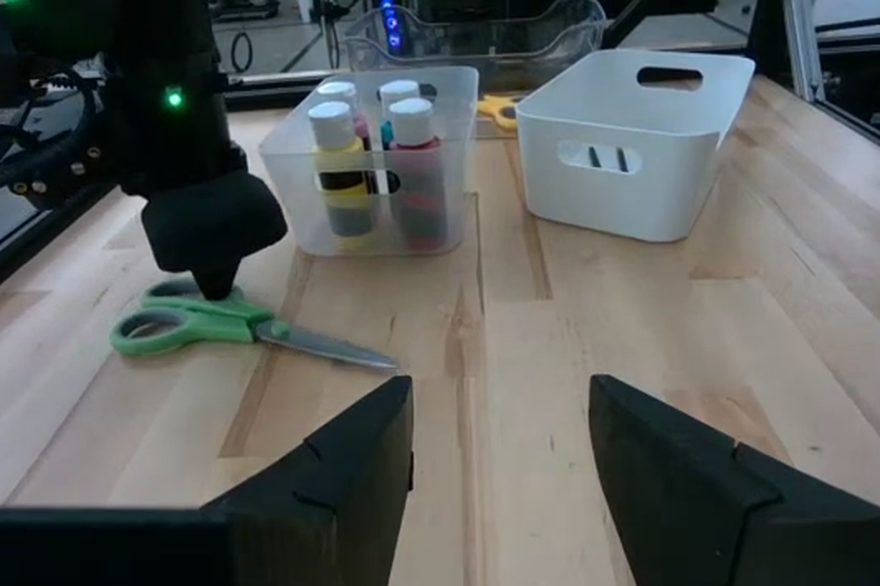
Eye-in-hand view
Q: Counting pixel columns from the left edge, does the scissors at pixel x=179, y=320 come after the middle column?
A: No
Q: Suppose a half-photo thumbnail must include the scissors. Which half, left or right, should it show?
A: Left
